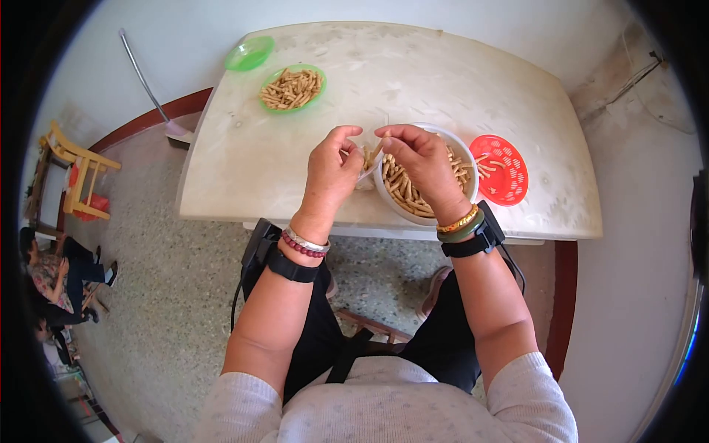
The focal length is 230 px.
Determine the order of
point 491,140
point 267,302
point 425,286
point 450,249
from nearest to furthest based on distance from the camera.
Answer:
point 267,302 < point 450,249 < point 491,140 < point 425,286

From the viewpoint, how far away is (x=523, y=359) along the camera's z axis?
0.629 feet

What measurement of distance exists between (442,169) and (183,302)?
1165 mm

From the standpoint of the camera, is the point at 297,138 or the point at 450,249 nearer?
the point at 450,249

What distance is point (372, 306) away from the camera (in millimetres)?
841

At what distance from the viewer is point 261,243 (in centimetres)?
27.0

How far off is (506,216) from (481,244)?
266mm

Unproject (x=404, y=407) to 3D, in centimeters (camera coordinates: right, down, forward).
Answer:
(4.9, 21.5, 20.6)

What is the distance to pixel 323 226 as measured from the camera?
25.9 centimetres

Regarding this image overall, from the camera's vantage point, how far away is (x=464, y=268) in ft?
0.931

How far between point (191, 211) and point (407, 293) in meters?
0.776

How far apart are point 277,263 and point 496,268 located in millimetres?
276

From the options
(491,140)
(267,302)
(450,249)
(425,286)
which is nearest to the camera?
(267,302)

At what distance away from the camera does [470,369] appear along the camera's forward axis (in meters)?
0.326

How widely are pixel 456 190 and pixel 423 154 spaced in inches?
2.34

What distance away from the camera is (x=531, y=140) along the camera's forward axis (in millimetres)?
502

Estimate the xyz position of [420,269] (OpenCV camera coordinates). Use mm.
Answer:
(228, 165, 874)

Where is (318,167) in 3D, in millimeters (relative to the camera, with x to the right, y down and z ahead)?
(-52, -68, 251)

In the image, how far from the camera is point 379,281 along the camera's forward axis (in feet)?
2.816

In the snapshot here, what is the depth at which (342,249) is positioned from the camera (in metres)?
0.859

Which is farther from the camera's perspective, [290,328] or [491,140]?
[491,140]

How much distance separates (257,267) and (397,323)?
0.703 m
